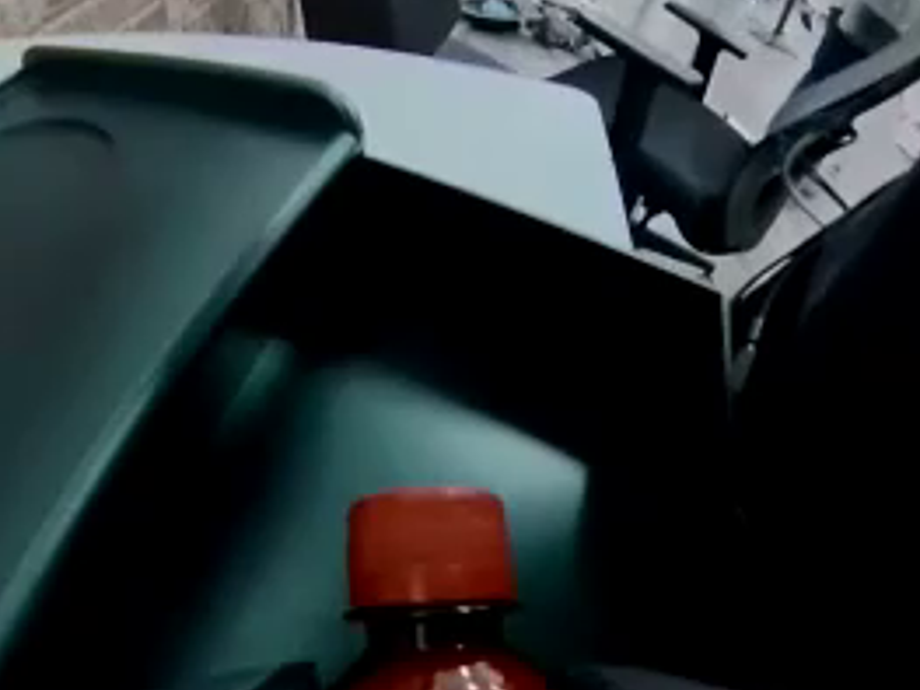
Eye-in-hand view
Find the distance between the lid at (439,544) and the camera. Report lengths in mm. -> It's 84 mm away.
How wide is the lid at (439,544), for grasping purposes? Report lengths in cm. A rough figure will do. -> Close to 2 cm.
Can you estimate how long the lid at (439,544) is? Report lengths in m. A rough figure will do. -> It's 0.03 m long.
